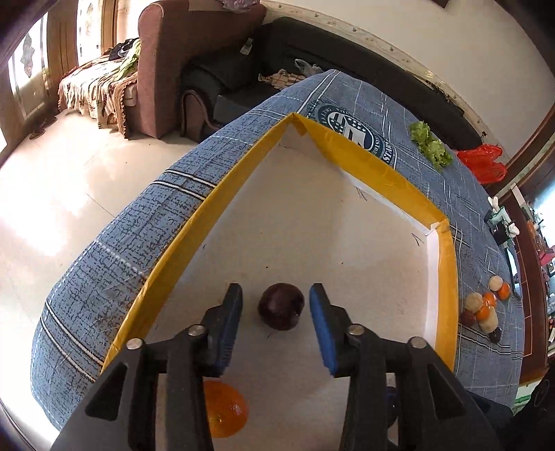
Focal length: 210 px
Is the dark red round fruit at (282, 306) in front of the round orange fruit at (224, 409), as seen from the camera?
no
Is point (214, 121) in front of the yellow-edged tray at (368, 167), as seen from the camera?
no
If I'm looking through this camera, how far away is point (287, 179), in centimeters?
The camera is 19.3 cm from point (287, 179).
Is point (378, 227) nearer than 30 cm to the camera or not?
yes
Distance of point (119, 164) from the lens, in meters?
Around 1.001 m.
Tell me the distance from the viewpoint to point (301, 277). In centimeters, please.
About 15.5 cm.
